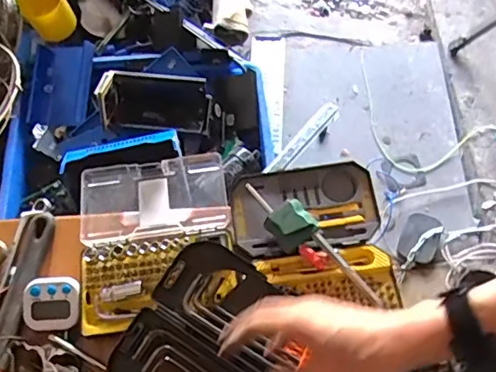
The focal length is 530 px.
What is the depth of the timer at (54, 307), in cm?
63.1
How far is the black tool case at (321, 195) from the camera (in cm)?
67.2
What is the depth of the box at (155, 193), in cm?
70.0
